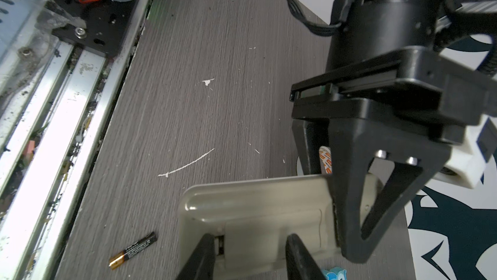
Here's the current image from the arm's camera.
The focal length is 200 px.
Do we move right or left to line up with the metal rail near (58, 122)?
left
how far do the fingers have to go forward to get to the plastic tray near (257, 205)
1.4 centimetres
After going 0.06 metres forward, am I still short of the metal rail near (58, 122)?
yes
